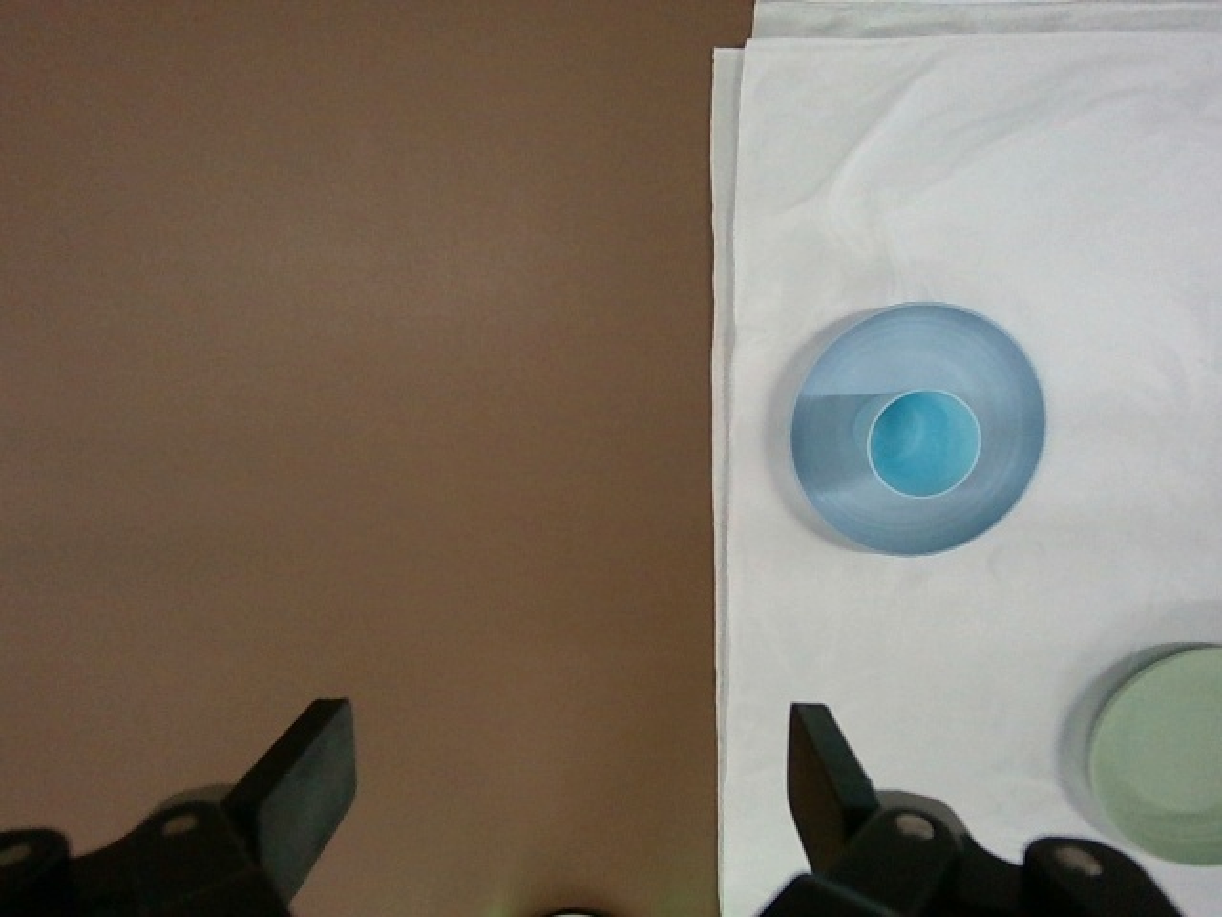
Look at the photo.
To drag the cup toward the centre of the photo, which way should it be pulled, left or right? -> Left.
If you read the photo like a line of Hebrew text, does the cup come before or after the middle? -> Before.
